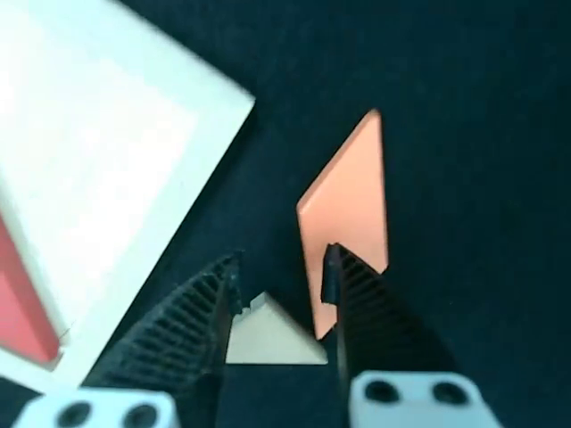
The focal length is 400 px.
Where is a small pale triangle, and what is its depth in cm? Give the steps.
Pixel: (272, 334)
Edges: (277, 303), (277, 364)
Size in pixels = 364 - 303 = 61 px
Real size ≈ 2.2 cm
Depth = focal length × real size / size in pixels = 400 × 2.2 / 61 = 14.4 cm
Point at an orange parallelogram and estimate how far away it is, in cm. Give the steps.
Pixel: (347, 218)
Edges: (299, 227), (386, 222)
Size in pixels = √((386 - 299)² + (227 - 222)²) = 87 px
Real size ≈ 2.9 cm
Depth = focal length × real size / size in pixels = 400 × 2.9 / 87 = 13.3 cm
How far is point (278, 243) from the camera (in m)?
0.134
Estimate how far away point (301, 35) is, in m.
0.113
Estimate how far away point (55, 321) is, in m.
0.136
